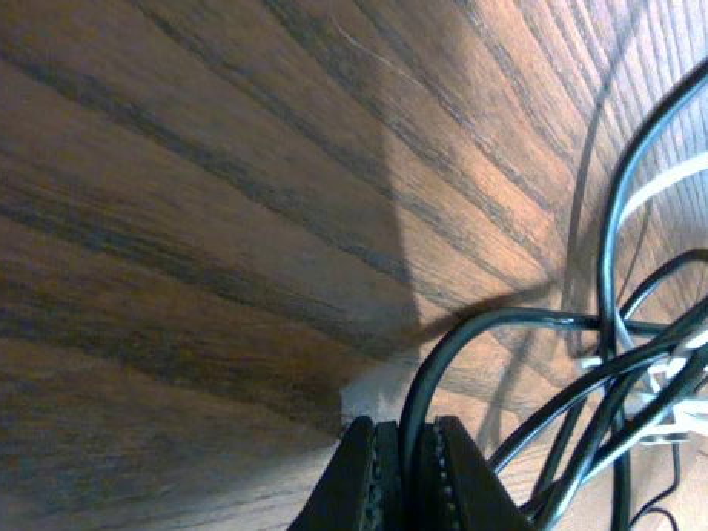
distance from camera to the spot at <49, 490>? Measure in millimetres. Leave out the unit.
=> 62
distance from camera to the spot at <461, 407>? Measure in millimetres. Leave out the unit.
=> 120
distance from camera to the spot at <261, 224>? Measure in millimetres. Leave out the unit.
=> 67
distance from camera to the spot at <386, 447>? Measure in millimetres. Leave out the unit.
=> 86
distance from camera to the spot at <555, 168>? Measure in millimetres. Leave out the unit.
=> 113
